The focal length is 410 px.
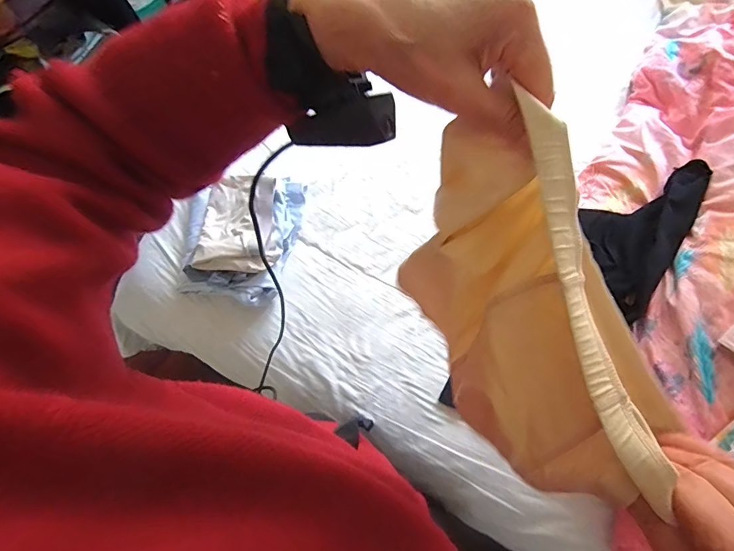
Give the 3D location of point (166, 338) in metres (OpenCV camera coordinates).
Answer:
(-0.517, 0.165, 1.127)

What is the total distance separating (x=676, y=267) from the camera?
0.72m

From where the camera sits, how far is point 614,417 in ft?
0.65

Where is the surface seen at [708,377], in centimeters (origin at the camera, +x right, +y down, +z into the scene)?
(58.3, 17.4, 66.1)

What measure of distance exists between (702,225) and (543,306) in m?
0.75

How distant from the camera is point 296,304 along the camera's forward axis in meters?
0.88

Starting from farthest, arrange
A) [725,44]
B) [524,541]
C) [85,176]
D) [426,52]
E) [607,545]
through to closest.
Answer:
[725,44] → [524,541] → [607,545] → [85,176] → [426,52]

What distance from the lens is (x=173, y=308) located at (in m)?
1.11

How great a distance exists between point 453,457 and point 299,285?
0.46 m

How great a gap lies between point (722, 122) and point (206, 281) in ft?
3.59

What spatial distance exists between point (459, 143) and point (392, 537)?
24.2 centimetres

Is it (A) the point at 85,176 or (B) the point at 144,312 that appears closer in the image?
(A) the point at 85,176

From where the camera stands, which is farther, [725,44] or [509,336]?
[725,44]

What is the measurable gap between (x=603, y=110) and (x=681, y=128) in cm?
18.5

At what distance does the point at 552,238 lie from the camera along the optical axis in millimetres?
203

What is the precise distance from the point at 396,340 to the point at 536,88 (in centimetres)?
66.7

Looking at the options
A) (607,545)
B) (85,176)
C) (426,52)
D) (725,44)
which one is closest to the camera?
(426,52)

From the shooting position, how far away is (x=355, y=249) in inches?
35.84

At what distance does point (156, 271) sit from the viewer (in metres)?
0.95

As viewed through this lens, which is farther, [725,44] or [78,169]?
[725,44]

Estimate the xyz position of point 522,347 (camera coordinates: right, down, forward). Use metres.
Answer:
(0.096, 0.045, 0.249)

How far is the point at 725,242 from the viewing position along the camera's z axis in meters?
0.70

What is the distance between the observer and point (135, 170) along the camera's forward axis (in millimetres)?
296
